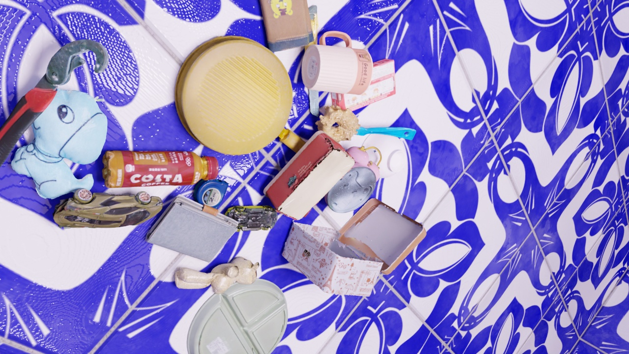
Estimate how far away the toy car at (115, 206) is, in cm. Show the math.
Edge pixels: (56, 207), (161, 209)
Actual size ≈ 16.2 cm
Size in pixels = √((161 − 56)² + (209 − 207)²) = 105 px
Focal length ≈ 450 px
Depth = focal length × actual size / size in pixels = 450 × 16.2 / 105 = 69.4 cm
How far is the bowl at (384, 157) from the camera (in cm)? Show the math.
Edge pixels: (362, 146), (404, 146)
Actual size ≈ 9.4 cm
Size in pixels = 404 − 362 = 42 px
Depth = focal length × actual size / size in pixels = 450 × 9.4 / 42 = 100.7 cm
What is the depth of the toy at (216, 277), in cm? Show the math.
Edge pixels: (174, 282), (258, 266)
Actual size ≈ 16.2 cm
Size in pixels = √((258 − 174)² + (282 − 266)²) = 86 px
Depth = focal length × actual size / size in pixels = 450 × 16.2 / 86 = 84.8 cm
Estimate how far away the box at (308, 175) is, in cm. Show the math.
Edge pixels: (339, 143), (276, 210)
Actual size ≈ 17.4 cm
Size in pixels = √((339 − 276)² + (210 − 143)²) = 92 px
Depth = focal length × actual size / size in pixels = 450 × 17.4 / 92 = 85.1 cm
